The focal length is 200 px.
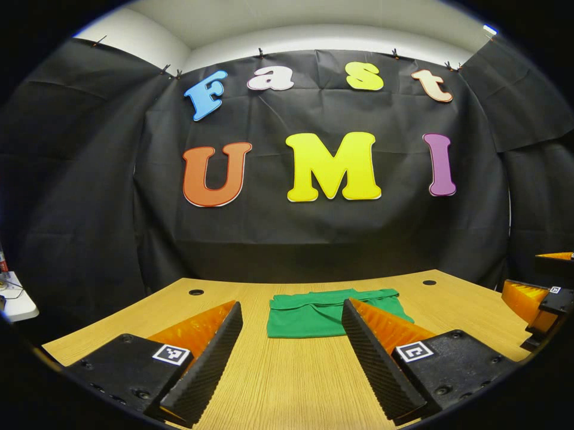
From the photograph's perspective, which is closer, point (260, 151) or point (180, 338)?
point (180, 338)

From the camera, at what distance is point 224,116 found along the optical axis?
0.688 metres

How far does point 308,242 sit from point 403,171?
0.480 m

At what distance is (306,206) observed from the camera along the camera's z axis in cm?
66.9

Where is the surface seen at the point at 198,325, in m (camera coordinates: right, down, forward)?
(-0.050, 0.069, 0.081)

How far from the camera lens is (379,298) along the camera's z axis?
451 millimetres

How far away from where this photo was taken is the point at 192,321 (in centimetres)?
8.4

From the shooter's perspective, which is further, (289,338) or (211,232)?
(211,232)

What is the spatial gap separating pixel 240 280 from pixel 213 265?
0.128m

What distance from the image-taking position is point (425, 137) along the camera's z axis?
57.0cm

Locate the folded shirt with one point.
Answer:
(326, 314)

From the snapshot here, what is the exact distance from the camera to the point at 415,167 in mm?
606

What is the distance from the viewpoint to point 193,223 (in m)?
0.690

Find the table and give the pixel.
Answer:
(296,381)

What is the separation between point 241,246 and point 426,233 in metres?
0.744

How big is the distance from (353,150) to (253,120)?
415mm

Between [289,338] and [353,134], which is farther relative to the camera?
[353,134]

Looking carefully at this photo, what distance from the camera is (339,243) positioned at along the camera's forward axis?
2.178 ft

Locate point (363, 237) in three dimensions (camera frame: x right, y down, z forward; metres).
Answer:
(0.276, 0.092, 0.650)
